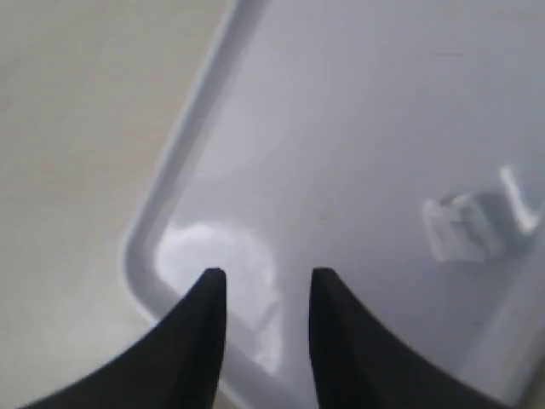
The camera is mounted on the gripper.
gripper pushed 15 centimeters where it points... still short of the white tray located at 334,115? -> Nope
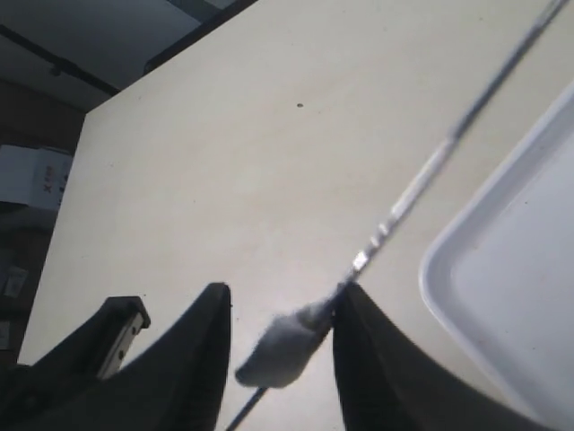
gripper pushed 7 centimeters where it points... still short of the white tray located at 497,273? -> Yep
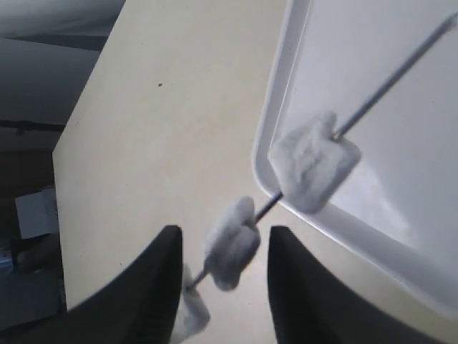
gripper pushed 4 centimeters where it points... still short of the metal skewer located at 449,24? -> Yep
